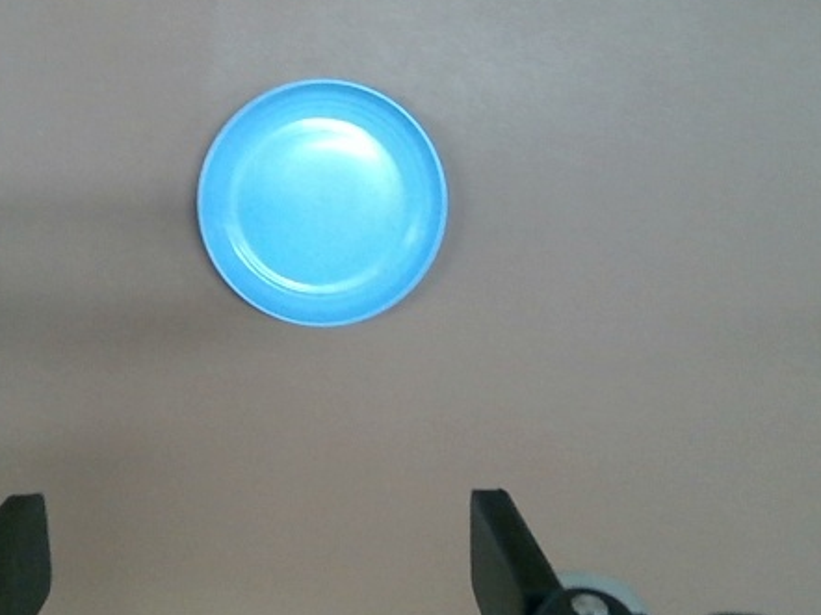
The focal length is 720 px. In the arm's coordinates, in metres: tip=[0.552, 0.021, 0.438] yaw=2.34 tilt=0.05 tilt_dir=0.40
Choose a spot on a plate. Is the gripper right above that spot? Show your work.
Plate: pixel (322, 203)
Where the gripper would land: (297, 232)
Gap right in the image ~ 0.020 m
Gap up in the image ~ 0.024 m
Image right, in the arm's axes = (cos(yaw), sin(yaw)) = (cos(2.34), sin(2.34)) = (-0.696, 0.718)
Image up, in the arm's axes = (-sin(yaw), cos(yaw)) = (-0.718, -0.696)
Move = gap right * image right + gap up * image up = 0.020 * (-0.696, 0.718) + 0.024 * (-0.718, -0.696) = (-0.031, -0.002) m
New position = tip + move = (0.552, 0.021) + (-0.031, -0.002) = (0.521, 0.019) m
Distance to move = sqrt((-0.031)**2 + (-0.002)**2) = 0.031 m
Lined up (within 0.02 m)? 0.031 >= 0.02, so no
